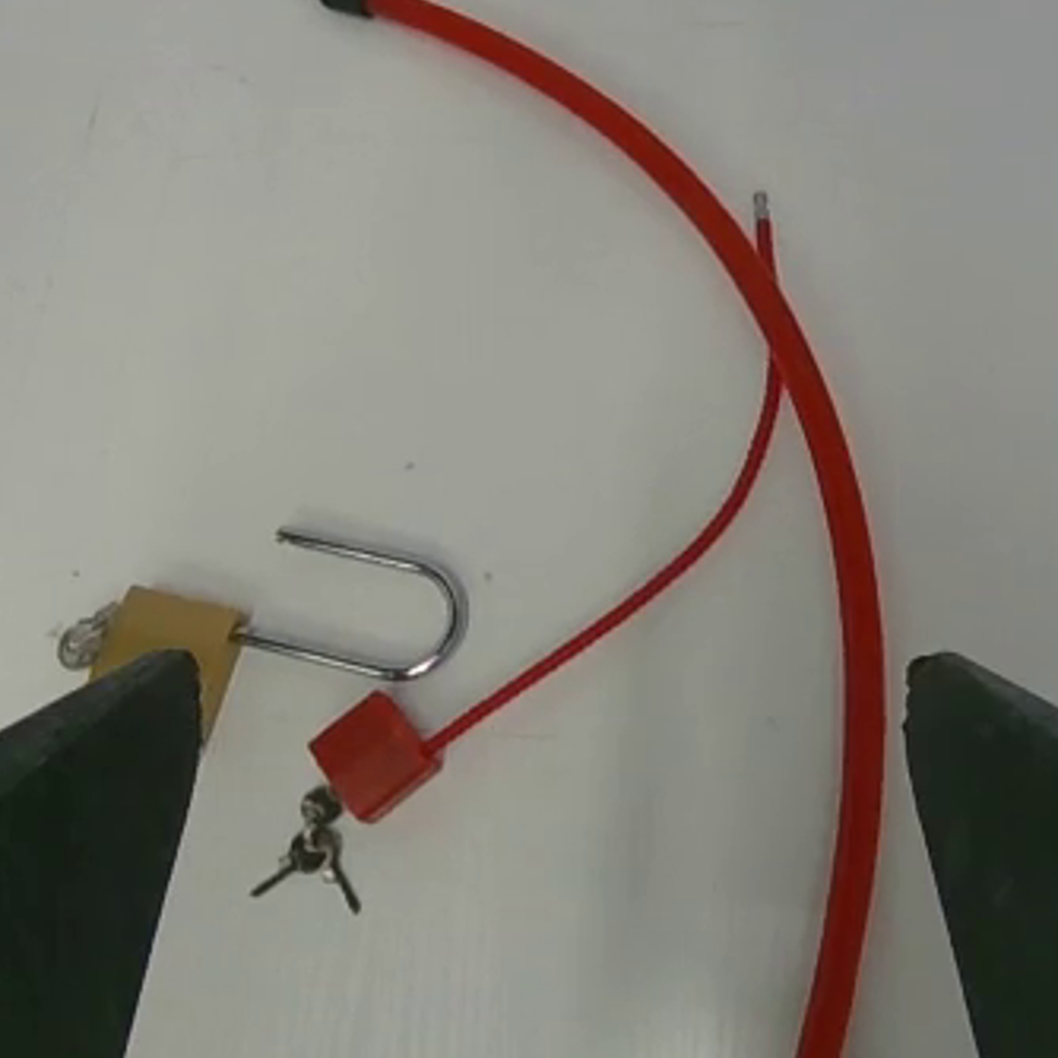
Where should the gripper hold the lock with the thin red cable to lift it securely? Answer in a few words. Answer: By its solid red body
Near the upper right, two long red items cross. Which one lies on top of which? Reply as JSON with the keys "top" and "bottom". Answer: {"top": "thick red tube", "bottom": "thin red cable"}
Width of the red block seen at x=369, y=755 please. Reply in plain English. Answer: The estimated width of the red block seen at x=369, y=755 is 3.4 cm.
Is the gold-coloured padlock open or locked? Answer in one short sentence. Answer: The gold-coloured padlock is open.
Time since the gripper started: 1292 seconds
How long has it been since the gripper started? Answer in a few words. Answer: 1292 seconds
